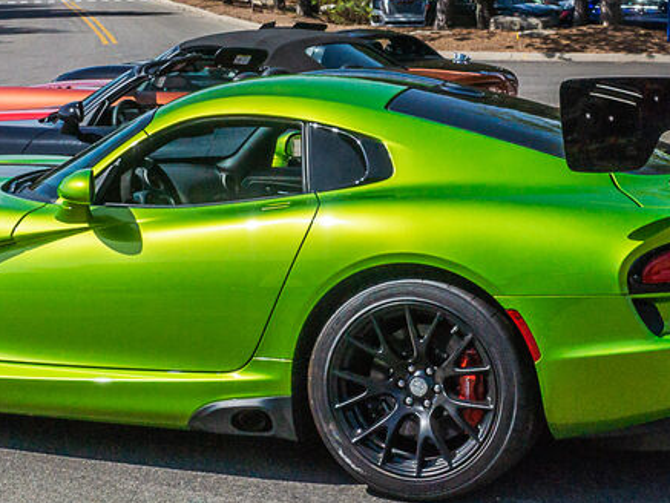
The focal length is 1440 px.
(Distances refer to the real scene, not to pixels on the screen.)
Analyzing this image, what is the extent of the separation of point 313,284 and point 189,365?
21.3 inches

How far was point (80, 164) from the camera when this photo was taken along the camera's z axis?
577cm

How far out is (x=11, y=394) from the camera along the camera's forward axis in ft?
16.9

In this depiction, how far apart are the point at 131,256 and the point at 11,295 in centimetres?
49

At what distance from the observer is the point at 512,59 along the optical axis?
31.3 metres

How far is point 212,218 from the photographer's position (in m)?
4.96

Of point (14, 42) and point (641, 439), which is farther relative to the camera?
point (14, 42)

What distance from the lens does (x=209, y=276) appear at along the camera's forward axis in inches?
192

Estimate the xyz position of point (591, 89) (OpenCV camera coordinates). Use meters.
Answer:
(0.82, -0.52, 4.67)

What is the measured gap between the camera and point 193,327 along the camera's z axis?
491cm

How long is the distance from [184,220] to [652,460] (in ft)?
6.24

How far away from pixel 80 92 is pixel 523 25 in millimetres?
28253

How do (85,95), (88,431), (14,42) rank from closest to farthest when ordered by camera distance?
(88,431) < (85,95) < (14,42)

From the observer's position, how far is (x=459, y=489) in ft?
15.5

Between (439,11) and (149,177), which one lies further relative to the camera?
(439,11)

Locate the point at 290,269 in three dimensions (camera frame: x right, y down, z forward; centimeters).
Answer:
(-15, 6, 479)

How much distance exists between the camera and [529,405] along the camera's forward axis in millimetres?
4637

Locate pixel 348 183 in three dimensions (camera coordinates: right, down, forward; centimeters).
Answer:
(4, -23, 487)

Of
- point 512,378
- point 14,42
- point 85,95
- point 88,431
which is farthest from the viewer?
point 14,42

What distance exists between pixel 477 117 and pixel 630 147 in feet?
2.04

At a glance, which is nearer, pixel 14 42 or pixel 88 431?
pixel 88 431

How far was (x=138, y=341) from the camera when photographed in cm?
499

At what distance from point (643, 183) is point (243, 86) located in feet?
4.80
